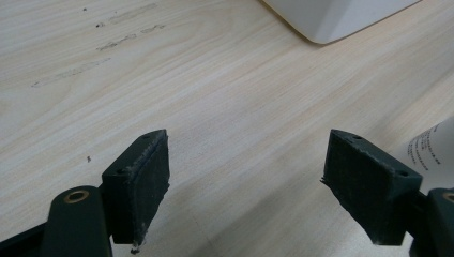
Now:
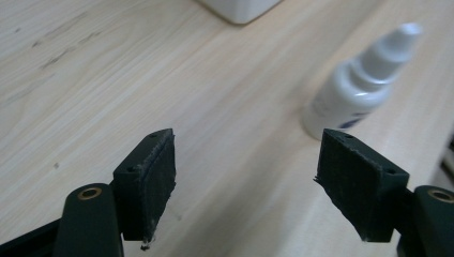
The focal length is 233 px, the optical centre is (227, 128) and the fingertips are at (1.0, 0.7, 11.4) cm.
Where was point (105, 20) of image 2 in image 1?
[173, 15]
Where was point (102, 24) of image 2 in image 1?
[168, 17]
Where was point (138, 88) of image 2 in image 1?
[195, 90]
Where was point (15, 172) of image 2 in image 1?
[43, 156]
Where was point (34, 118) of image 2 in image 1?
[79, 100]
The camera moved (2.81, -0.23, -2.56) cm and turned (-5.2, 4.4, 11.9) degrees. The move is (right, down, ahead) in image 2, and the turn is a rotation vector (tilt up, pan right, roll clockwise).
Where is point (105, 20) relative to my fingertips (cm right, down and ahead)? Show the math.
Match in image 1: (173, 15)
Lens distortion: small
Corrected for the turn = (173, 15) rotated by (5.2, -4.4, -11.9) degrees = (124, 1)
Disparity in x = 124 − 105 = 19 px
Pixels from centre = 124 − 227 = -103 px
Depth = (focal length × move right − pixels from centre × move ahead) ÷ disparity = (233 × 2.81 − (-103) × (-2.56)) ÷ 19 = (654.73 − 263.68) ÷ 19 = 391.05 ÷ 19 = 20.6 cm
Right of the camera = (x − centre x) × depth ÷ focal length = (105 − 227) × 20.6 ÷ 233 = -10.8 cm
Down from the camera = (y − centre y) × depth ÷ focal length = (20 − 128) × 20.6 ÷ 233 = -9.5 cm
From the fingertips = (right, down, depth) − fingertips = (-10.8, -9.5, 20.6) − (1.0, 0.7, 11.4) = (-11.8, -10.2, 9.2) cm
If I closed now, would that point be between the fingertips? no
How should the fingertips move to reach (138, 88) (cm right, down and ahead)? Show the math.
Match in image 1: (195, 90)
Lens distortion: small
Corrected for the turn = (195, 90) rotated by (5.2, -4.4, -11.9) degrees = (166, 77)
Disparity in x = 166 − 138 = 28 px
Pixels from centre = 166 − 227 = -61 px
Depth = (focal length × move right − pixels from centre × move ahead) ÷ disparity = (233 × 2.81 − (-61) × (-2.56)) ÷ 28 = (654.73 − 156.16) ÷ 28 = 498.57 ÷ 28 = 17.8 cm
Right of the camera = (x − centre x) × depth ÷ focal length = (138 − 227) × 17.8 ÷ 233 = -6.8 cm
Down from the camera = (y − centre y) × depth ÷ focal length = (88 − 128) × 17.8 ÷ 233 = -3.1 cm
From the fingertips = (right, down, depth) − fingertips = (-6.8, -3.1, 17.8) − (1.0, 0.7, 11.4) = (-7.8, -3.8, 6.4) cm
If I closed now, would that point be between the fingertips? no
